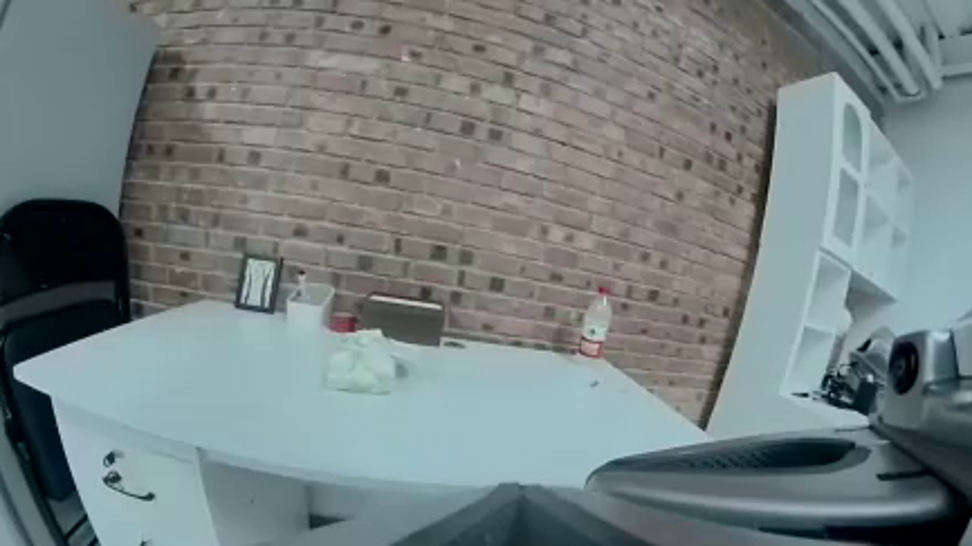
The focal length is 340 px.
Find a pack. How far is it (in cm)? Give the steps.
Pixel: (355, 365)
Edge pixels: (328, 361), (396, 361)
Apparent size = 396 - 328 = 68 px
True size: about 10.6 cm
Depth = focal length * true size / apparent size = 340 * 10.6 / 68 = 53.0 cm
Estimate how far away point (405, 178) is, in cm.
83.8
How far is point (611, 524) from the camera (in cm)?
7.3
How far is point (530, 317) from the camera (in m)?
1.01
